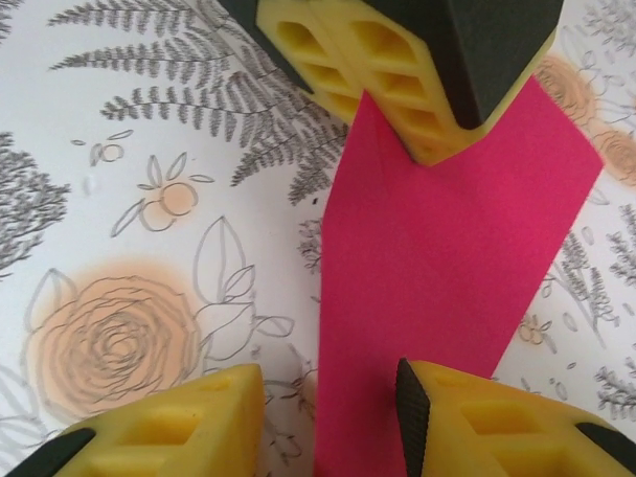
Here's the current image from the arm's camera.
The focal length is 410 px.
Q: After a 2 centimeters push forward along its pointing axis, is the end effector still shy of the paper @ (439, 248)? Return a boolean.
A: True
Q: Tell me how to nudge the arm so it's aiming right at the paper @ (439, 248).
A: Translate 3.3 centimeters to the right and 1.2 centimeters up.
